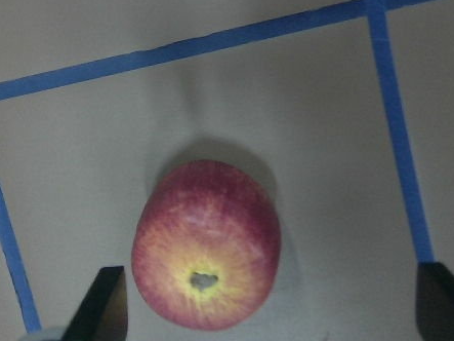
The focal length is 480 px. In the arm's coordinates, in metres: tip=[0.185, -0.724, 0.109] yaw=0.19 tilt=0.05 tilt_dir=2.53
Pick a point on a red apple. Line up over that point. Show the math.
Red apple: at (206, 245)
Where the gripper would land: (263, 217)
Gap right in the image ≈ -0.026 m
Gap up in the image ≈ -0.009 m
Image right, in the arm's axes = (cos(yaw), sin(yaw)) = (cos(0.19), sin(0.19)) = (0.982, 0.189)
Image up, in the arm's axes = (-sin(yaw), cos(yaw)) = (-0.189, 0.982)
Move = gap right * image right + gap up * image up = -0.026 * (0.982, 0.189) + (-0.009) * (-0.189, 0.982) = (-0.024, -0.014) m
Target = tip + move = (0.185, -0.724) + (-0.024, -0.014) = (0.161, -0.738) m
Distance to move = sqrt((-0.024)^2 + (-0.014)^2) = 0.028 m
Lined up before the move (within 0.02 m)? 0.028 >= 0.02, so no
